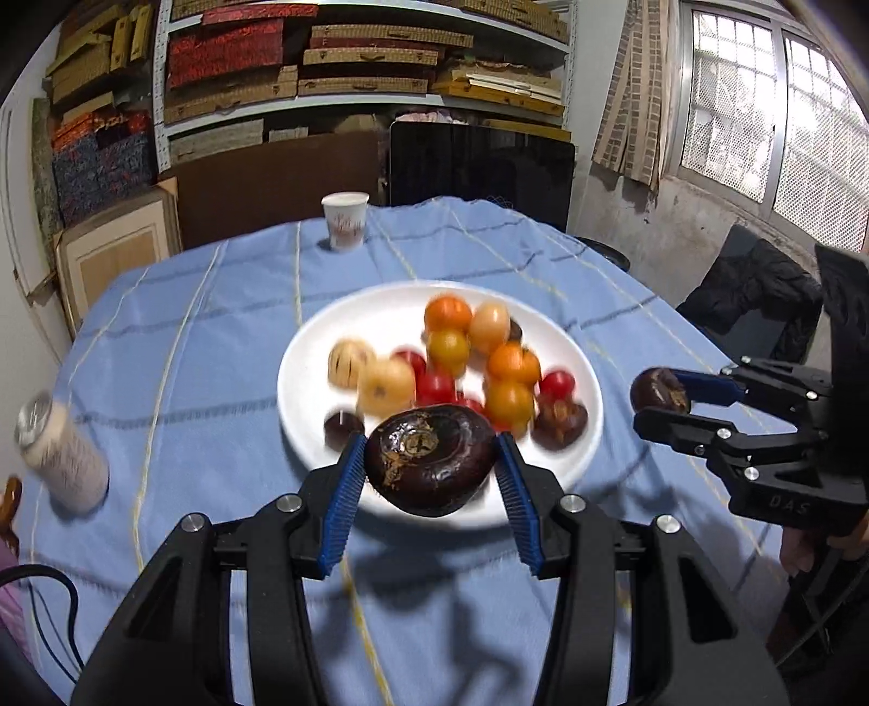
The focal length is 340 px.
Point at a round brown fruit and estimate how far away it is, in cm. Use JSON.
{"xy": [429, 459], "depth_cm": 10.5}
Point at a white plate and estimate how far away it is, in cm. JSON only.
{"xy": [384, 315], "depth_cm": 33.2}
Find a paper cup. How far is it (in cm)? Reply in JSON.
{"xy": [345, 209], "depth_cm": 44.9}
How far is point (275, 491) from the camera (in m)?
0.201
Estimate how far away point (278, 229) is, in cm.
56.1
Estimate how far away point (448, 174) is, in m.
1.262
